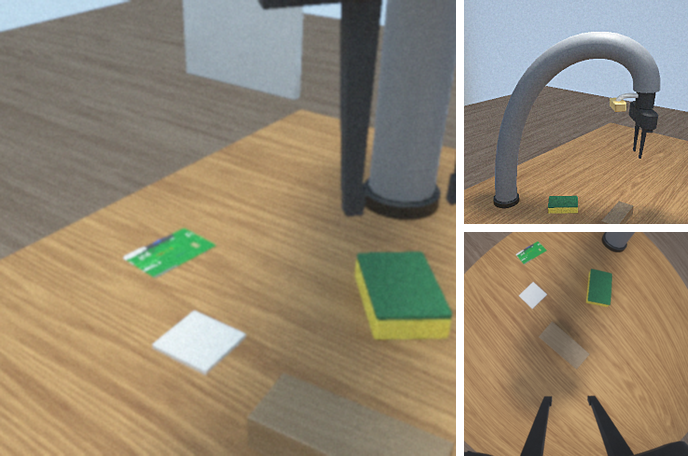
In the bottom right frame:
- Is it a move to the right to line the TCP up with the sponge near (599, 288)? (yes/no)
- Yes.
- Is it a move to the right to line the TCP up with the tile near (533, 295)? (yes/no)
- No.
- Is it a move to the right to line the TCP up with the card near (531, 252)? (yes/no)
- No.
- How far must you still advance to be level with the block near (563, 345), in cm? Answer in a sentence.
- The block near (563, 345) lies ahead of the gripper tips, along the gripper axis, by 20.2 centimeters.
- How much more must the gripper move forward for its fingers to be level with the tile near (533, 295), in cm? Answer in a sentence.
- The approach depth from the fingertips to the tile near (533, 295) is about 23.6 centimeters.
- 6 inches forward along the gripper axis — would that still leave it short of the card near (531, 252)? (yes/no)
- Yes.
